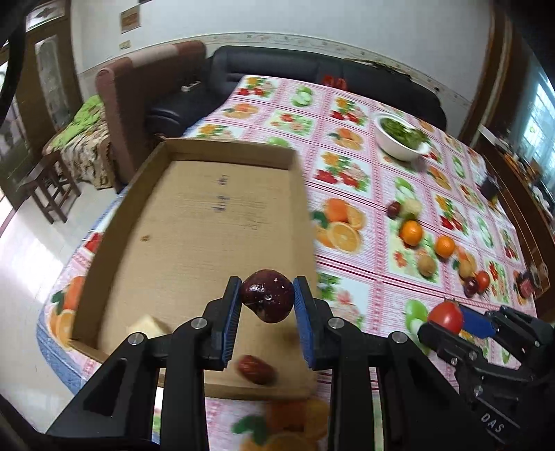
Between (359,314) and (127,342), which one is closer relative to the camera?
(127,342)

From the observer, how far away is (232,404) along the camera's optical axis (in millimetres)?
130

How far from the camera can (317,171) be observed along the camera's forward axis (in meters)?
0.333

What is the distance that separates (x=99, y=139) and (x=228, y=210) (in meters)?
1.578

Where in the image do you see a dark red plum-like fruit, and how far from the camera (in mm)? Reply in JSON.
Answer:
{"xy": [267, 295], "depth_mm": 108}

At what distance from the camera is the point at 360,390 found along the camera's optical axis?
4.6 centimetres

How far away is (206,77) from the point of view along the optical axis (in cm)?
130.7

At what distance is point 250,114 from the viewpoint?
0.435 metres

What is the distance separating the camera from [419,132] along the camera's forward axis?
13.57 inches

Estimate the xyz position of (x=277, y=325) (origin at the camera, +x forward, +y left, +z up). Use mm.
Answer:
(179, -10, -89)

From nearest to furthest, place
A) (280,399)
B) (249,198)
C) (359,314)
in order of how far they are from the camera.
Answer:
(280,399) → (359,314) → (249,198)

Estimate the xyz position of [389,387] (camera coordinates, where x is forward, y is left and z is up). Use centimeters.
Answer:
(4.9, -4.2, -5.5)

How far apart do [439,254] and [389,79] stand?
1.493m

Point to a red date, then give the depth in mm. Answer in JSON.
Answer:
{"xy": [255, 369], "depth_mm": 140}

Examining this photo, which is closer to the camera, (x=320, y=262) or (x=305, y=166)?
(x=320, y=262)

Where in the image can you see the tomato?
[445,317]

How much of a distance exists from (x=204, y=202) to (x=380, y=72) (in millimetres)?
1621

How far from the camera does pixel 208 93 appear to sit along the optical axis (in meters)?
1.287

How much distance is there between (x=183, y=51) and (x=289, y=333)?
1.748 m

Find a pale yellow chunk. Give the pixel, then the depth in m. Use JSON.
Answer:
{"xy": [147, 326], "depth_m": 0.136}

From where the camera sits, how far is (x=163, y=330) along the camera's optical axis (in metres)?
0.142

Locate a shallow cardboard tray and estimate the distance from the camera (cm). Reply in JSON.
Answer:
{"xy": [208, 222], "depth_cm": 24.2}
